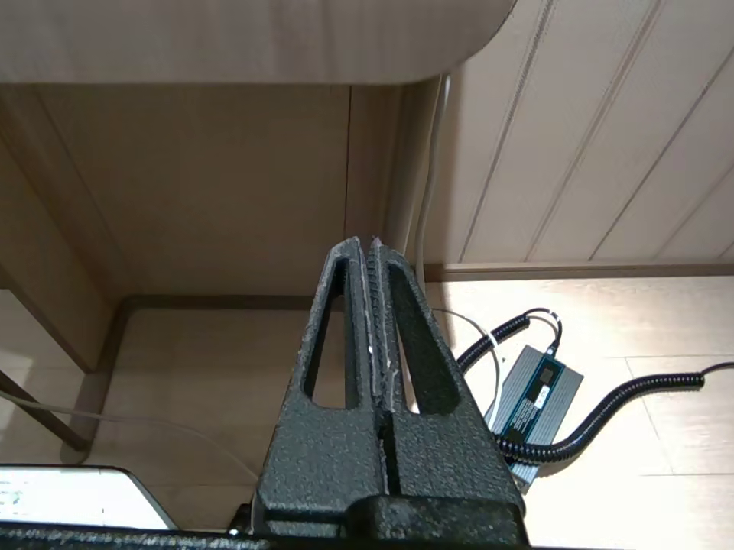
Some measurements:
> From the camera's point of view, which is nearer: pixel (654, 46) or pixel (582, 361)?
pixel (654, 46)
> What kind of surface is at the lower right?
A pale, wood-look floor
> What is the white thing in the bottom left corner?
It is a flat, bright white object with a dark edge, only partly in view.
> Checking: how far is the grey power adapter @ (533, 393) from my camera right now, in cm? Round it. Just the number.
83
> Identify the one closer to the camera: pixel (151, 463) or pixel (277, 302).
pixel (151, 463)
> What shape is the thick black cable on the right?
It is coiled like a spring and bends in a curve.
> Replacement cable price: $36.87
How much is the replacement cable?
The replacement cable costs $36.87.
